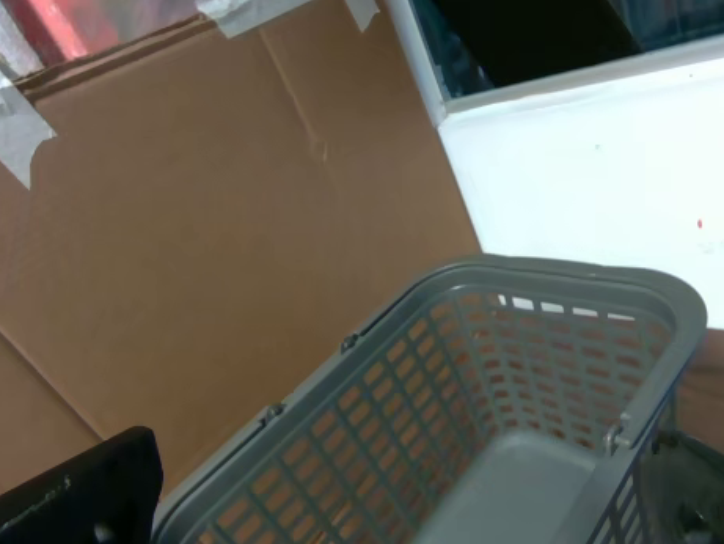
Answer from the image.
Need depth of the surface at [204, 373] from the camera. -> 56.5 cm.
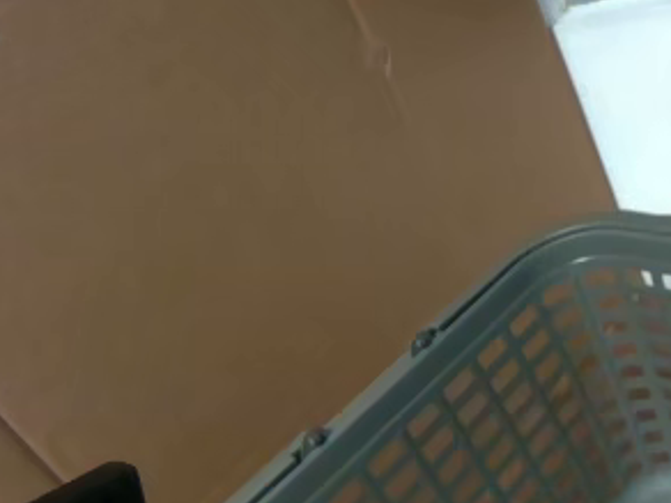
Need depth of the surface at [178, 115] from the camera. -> 55.8 cm.
